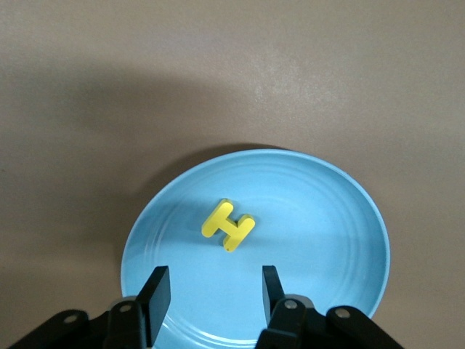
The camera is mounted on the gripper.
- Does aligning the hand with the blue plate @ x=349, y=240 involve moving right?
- yes
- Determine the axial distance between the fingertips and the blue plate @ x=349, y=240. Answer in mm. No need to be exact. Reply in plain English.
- I'd say 55 mm.
